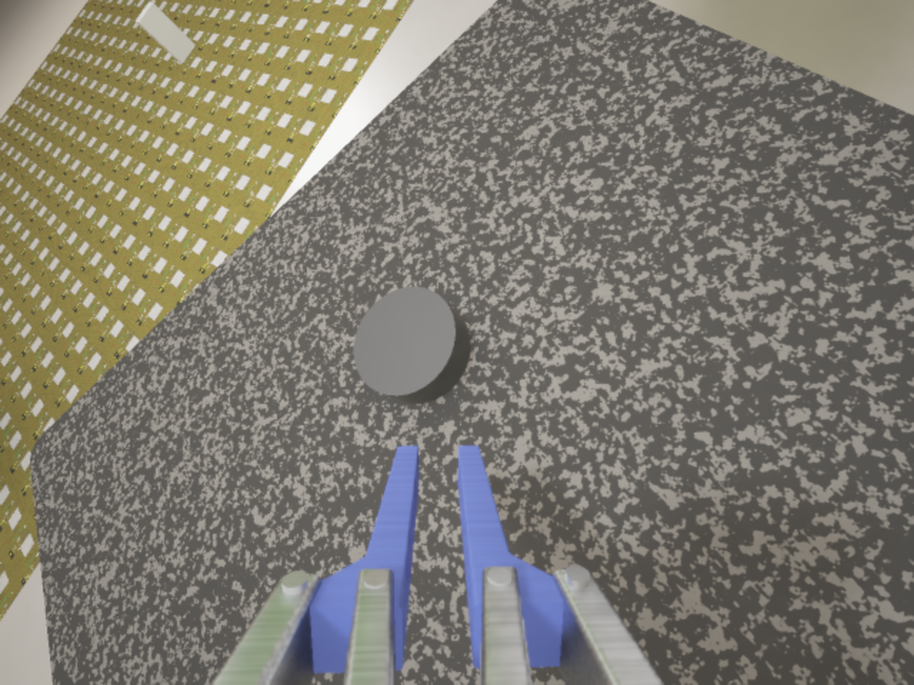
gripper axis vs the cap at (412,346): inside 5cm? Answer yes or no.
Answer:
yes
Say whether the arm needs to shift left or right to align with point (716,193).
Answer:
right
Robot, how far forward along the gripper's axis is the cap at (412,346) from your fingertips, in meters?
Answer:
0.078
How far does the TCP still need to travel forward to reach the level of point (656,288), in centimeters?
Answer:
6.4
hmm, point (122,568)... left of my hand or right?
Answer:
left
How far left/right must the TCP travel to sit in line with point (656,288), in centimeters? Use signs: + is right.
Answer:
+10.1
